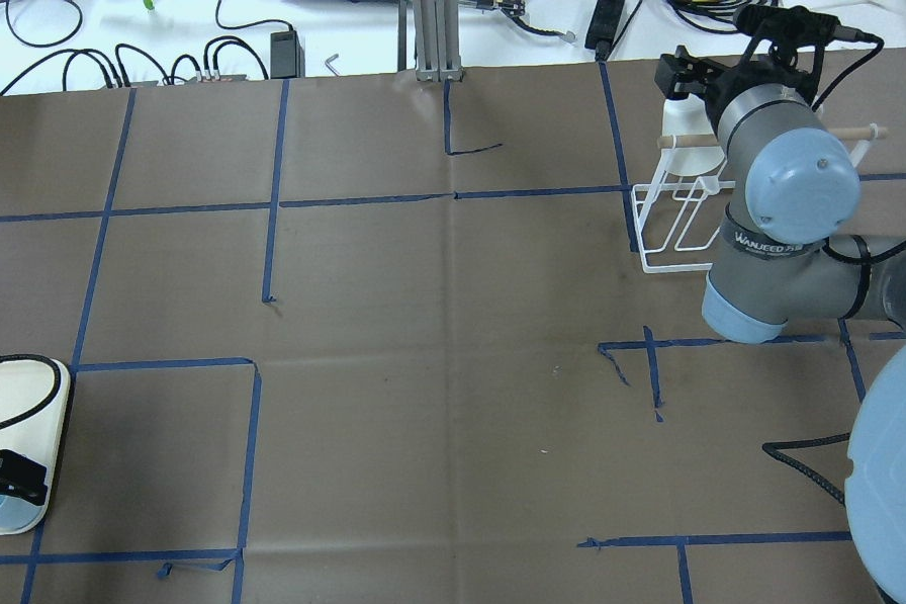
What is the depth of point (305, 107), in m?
1.07
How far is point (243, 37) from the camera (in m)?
1.22
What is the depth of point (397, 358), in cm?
88.7
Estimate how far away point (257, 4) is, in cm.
128.5
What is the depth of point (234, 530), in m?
0.81
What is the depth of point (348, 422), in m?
0.86
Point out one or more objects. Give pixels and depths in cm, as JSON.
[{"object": "black power adapter", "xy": [287, 59], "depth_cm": 119.3}]
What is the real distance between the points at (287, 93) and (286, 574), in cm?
71.6
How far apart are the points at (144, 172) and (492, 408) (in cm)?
62.4
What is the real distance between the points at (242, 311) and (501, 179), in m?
0.40
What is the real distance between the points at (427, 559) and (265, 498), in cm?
20.2
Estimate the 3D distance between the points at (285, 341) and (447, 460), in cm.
26.2
